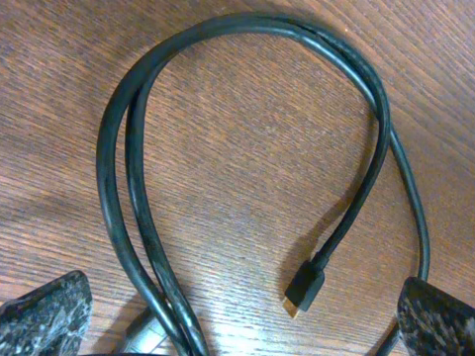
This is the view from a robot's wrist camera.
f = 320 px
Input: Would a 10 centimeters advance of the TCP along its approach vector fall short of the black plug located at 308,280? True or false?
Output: False.
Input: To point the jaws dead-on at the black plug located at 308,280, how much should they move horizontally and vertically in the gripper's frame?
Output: Move 3.0 centimeters to the right and 4.8 centimeters down.
